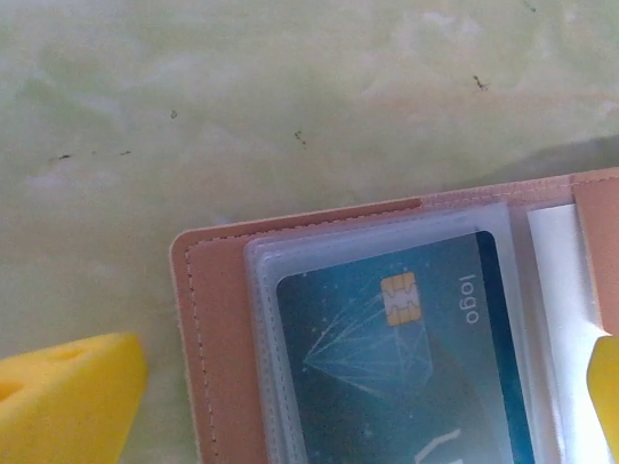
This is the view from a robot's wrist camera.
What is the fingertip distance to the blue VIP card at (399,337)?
Around 11 millimeters, I'd say.
